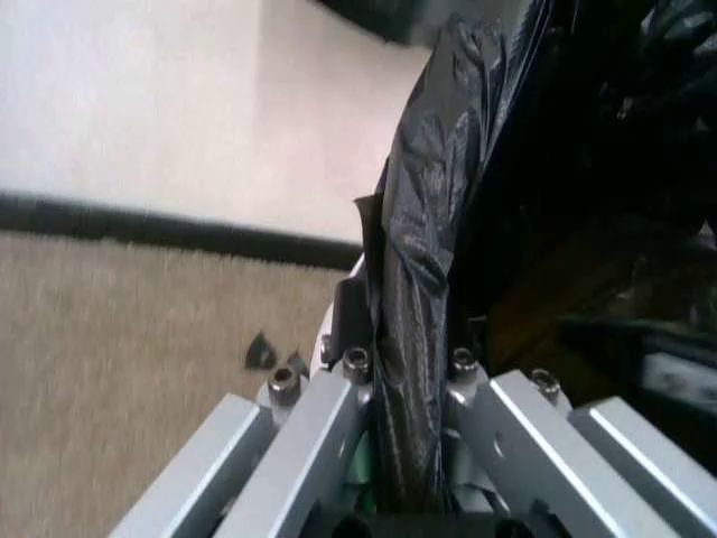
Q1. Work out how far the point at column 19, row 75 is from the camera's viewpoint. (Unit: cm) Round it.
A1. 38

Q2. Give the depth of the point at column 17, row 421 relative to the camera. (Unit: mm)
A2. 386

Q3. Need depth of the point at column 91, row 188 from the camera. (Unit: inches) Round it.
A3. 19

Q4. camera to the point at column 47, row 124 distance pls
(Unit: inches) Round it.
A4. 16

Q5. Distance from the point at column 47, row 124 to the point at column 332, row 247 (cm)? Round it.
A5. 40

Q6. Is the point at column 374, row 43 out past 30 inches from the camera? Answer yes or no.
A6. No

